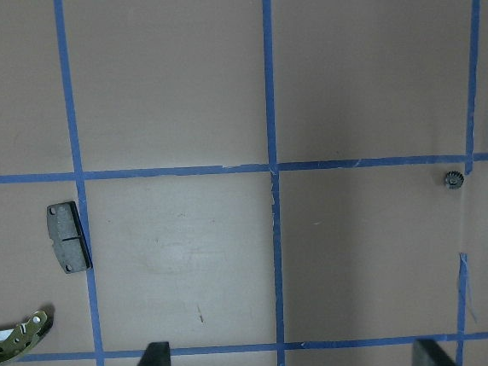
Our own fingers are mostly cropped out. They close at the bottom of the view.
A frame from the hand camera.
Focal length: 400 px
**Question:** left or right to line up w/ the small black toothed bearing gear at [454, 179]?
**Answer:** From what I can see, right.

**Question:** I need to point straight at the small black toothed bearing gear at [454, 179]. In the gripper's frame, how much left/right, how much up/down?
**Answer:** Move 0.227 m right and 0.053 m up.

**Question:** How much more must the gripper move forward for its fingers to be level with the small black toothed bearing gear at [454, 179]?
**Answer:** I'd say 0.338 m.

